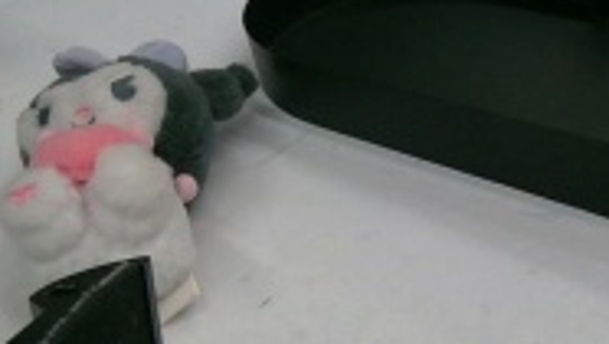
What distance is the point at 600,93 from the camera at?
~0.290m
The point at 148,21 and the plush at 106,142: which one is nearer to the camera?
The plush at 106,142
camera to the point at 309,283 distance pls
~0.232m
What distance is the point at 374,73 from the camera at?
~0.340m
